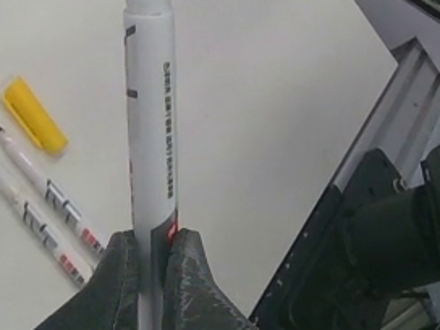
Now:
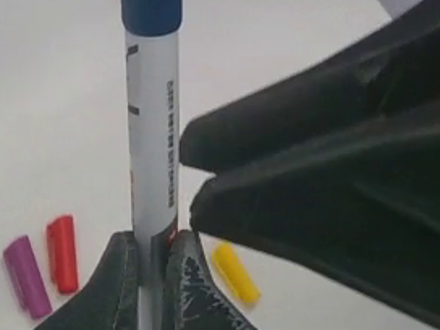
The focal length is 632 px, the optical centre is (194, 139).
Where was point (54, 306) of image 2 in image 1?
out of view
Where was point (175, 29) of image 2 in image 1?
moved
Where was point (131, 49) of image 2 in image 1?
moved
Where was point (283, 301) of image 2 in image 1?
[100, 147]
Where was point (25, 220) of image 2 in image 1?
out of view
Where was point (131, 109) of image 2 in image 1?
moved
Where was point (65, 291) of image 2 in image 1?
out of view
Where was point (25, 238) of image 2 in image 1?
out of view
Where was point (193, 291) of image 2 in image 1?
on the gripper
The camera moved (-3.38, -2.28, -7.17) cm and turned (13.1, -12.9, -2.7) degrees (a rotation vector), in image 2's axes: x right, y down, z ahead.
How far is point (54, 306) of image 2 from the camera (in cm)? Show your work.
In image 1: out of view, so can't triangulate
Depth by eye ≈ 32.2 cm
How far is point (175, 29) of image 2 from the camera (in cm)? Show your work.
In image 1: it moved, so can't triangulate
Depth by eye ≈ 11.2 cm
